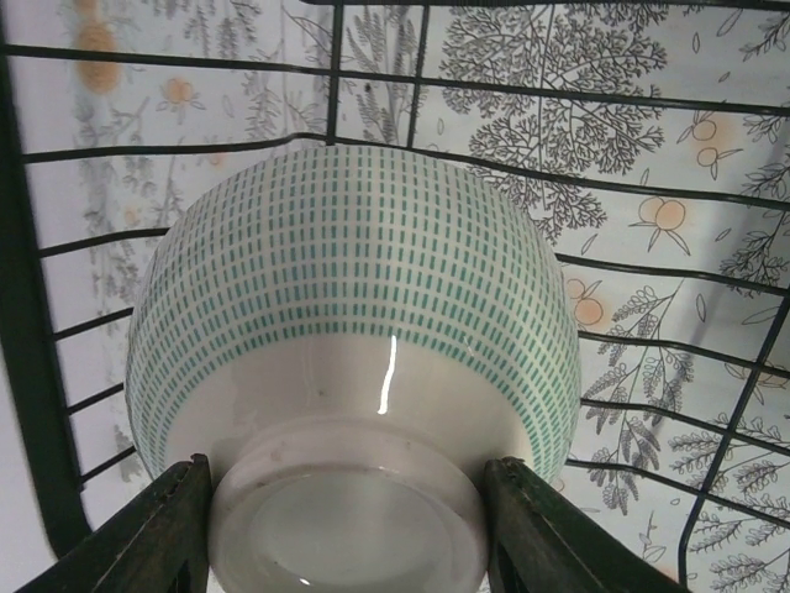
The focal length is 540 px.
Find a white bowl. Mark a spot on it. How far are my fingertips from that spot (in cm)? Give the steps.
Where the fingertips would meet: pixel (345, 488), depth ≈ 9.5 cm
White bowl: pixel (353, 332), depth ≈ 8.8 cm
Forward = object depth - fingertip depth = 8.8 - 9.5 = -0.7 cm
Right of the fingertips ≈ 0.1 cm
Down from the fingertips ≈ -2.8 cm
Distance = √(forward² + right² + down²) = √((-0.7)² + 0.1² + (-2.8)²) = 2.9 cm
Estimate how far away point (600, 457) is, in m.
0.236
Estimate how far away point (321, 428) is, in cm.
8.3
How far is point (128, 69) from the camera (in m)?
0.306
